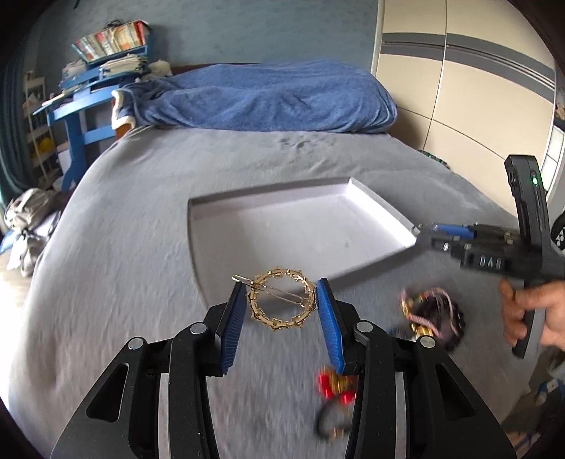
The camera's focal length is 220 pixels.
Give the depth of the grey bed near (124,247) relative to the camera. Roughly is fine. -> 24 centimetres.
How much farther than the spot at pixel (389,231) is the spot at pixel (202,69) from the camera? Roughly is fine. -> 57 centimetres.
Give an estimate of the distance between the spot at pixel (358,70) and the grey bed near (124,247). Roughly is fine. -> 136 centimetres.
Work out how far the spot at pixel (348,153) is from the camera's viewpoint. Roughly is fine. -> 64 centimetres.
Which is farther away in this picture, the spot at pixel (198,190) or the spot at pixel (358,70)? -> The spot at pixel (358,70).
how about the spot at pixel (290,207), is it farther than 80 centimetres from the camera
True or false? -> False.
